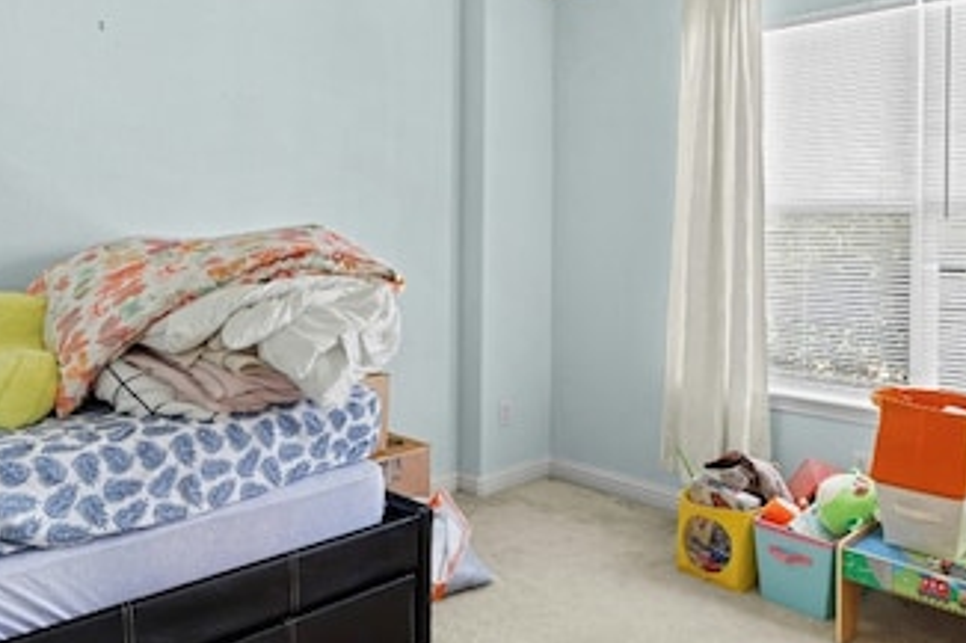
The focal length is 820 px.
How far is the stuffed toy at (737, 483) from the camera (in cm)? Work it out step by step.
Opposite edges: (694, 480), (785, 480)
Actual size: about 31.4 cm
Size in the image = 785 - 694 = 91 px
Distance = focal length * actual size / size in the image = 820 * 31.4 / 91 = 282.9 cm
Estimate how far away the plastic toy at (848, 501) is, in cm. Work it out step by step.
Opposite edges: (841, 473), (841, 538)
Actual size: about 20.5 cm
Size in the image = 538 - 473 = 65 px
Distance = focal length * actual size / size in the image = 820 * 20.5 / 65 = 258.6 cm
